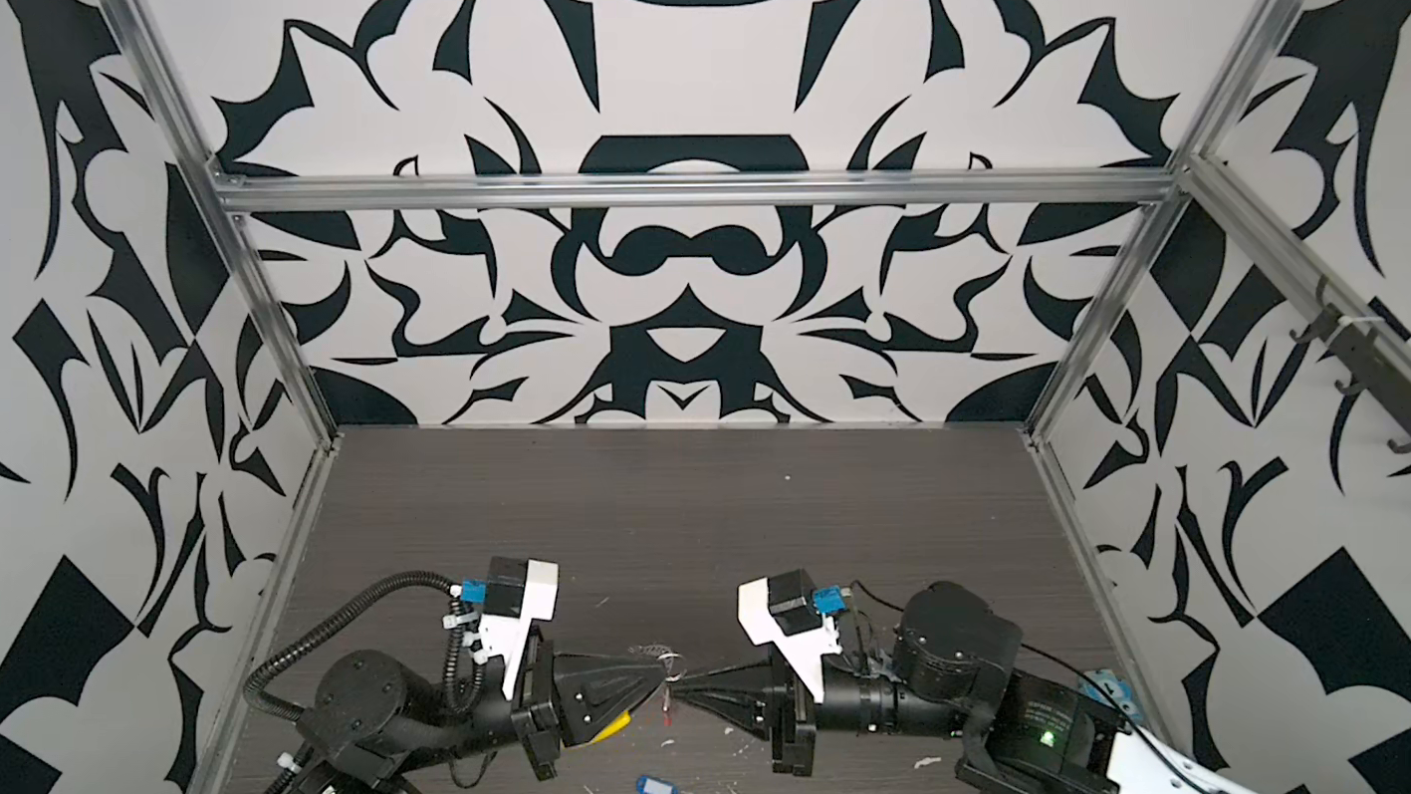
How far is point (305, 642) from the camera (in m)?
0.409
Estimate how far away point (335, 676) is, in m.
0.473
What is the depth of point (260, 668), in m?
0.404
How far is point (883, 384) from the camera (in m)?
1.222
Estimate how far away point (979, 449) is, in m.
1.224
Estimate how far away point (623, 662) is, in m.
0.533
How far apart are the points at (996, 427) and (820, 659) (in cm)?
89.4
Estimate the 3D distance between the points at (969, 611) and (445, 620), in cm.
33.3
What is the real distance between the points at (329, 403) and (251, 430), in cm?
18.2
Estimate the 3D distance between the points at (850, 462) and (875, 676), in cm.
75.5
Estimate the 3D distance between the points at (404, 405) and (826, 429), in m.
0.700
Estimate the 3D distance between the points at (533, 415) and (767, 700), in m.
0.839
